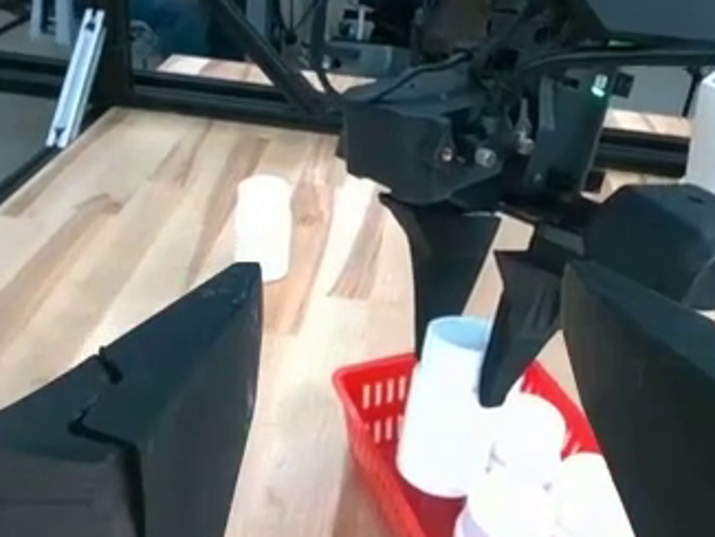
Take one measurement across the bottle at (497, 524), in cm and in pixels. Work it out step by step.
Real size ≈ 3.8 cm
Edge pixels: (456, 524), (548, 524)
Apparent size = 548 - 456 = 92 px
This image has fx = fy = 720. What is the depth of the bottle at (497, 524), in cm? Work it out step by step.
Depth = focal length × real size / apparent size = 720 × 3.8 / 92 = 29.7 cm
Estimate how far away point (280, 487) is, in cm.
37.6
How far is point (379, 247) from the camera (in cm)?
59.0
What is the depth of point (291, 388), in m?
0.44
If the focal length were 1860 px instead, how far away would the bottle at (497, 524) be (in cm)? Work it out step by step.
Depth = focal length × real size / apparent size = 1860 × 3.8 / 92 = 76.8 cm
